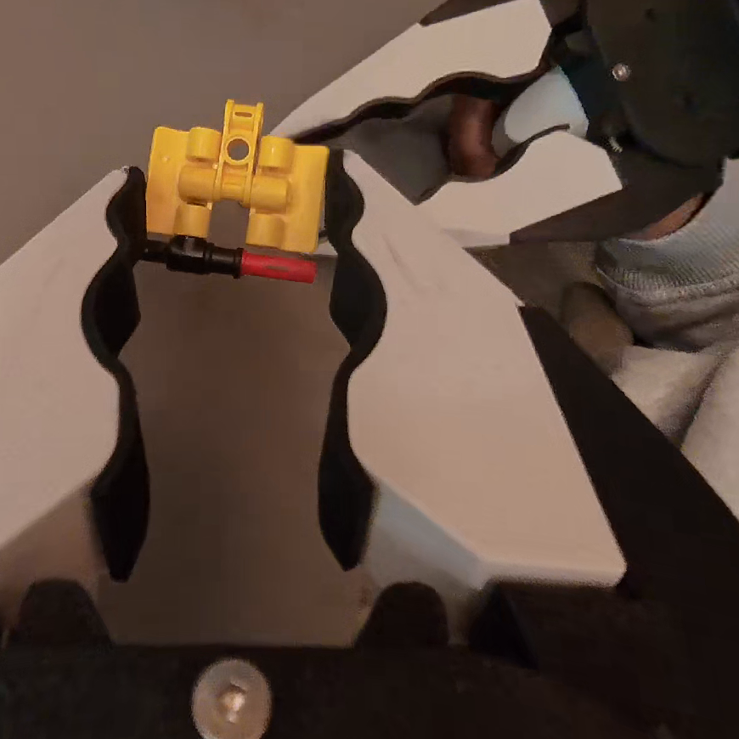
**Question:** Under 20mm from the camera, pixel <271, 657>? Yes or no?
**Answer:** no

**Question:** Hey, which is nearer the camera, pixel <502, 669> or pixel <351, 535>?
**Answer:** pixel <502, 669>

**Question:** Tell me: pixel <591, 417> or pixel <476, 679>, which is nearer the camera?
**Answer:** pixel <476, 679>

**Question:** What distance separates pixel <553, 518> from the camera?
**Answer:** 76mm

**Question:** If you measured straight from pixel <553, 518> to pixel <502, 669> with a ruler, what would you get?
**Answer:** 19mm

